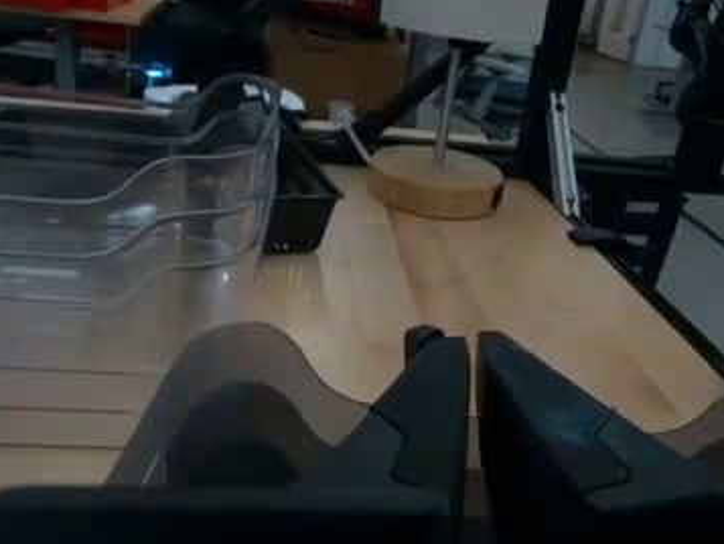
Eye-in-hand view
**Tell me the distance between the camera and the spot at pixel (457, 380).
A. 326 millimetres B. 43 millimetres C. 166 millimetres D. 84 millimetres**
D

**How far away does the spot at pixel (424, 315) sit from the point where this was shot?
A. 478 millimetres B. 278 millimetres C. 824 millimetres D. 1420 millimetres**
A

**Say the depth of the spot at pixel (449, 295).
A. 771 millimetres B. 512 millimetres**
B

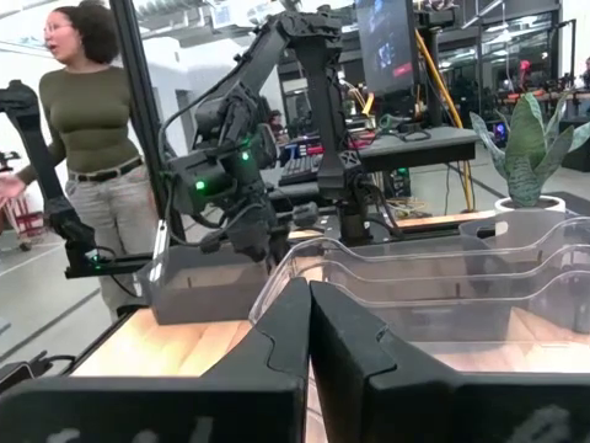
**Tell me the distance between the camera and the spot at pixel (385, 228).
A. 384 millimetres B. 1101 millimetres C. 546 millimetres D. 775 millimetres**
D

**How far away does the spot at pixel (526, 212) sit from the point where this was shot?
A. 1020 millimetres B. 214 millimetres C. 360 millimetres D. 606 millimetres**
D

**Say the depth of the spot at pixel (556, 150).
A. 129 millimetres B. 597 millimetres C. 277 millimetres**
B

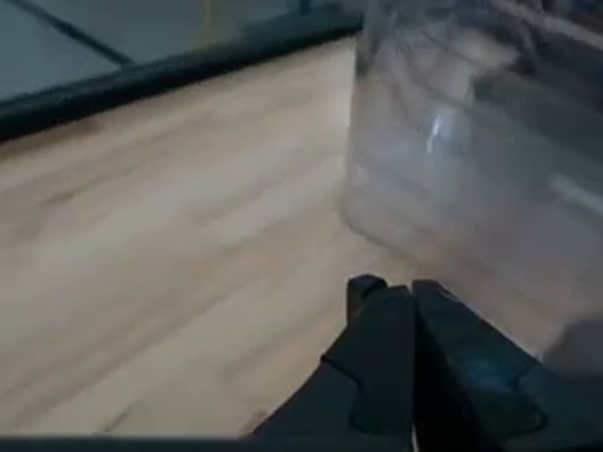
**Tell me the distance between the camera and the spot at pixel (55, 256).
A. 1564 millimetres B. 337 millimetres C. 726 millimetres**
B

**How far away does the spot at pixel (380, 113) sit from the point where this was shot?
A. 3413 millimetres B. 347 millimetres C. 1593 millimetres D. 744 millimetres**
B

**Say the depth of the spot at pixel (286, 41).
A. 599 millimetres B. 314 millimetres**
A

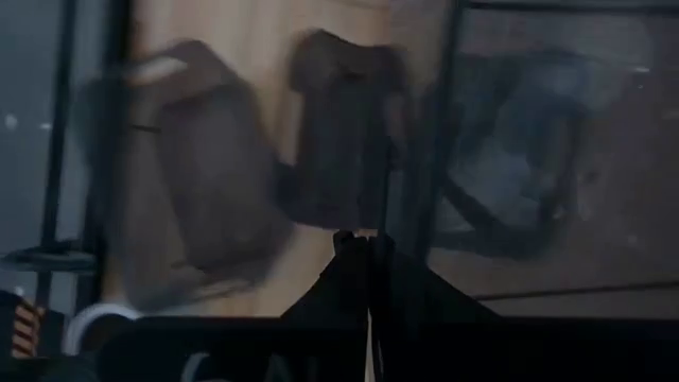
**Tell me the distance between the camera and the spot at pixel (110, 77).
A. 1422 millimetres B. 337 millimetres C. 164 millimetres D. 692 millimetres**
B

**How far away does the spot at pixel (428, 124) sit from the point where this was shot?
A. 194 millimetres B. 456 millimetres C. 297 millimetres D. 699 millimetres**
C

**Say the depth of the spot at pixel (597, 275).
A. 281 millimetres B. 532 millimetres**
A

